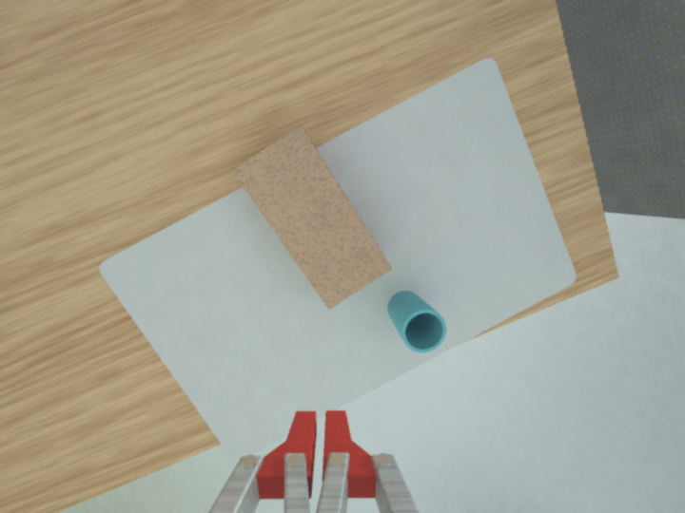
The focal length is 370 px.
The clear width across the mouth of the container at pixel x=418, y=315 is 0.04 metres.
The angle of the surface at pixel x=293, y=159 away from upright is 90 degrees.
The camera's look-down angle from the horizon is 78 degrees.
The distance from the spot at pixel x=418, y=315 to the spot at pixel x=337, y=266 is 0.13 metres.
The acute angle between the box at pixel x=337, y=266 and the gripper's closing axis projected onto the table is 58 degrees.
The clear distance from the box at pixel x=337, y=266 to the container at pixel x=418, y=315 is 0.04 metres.
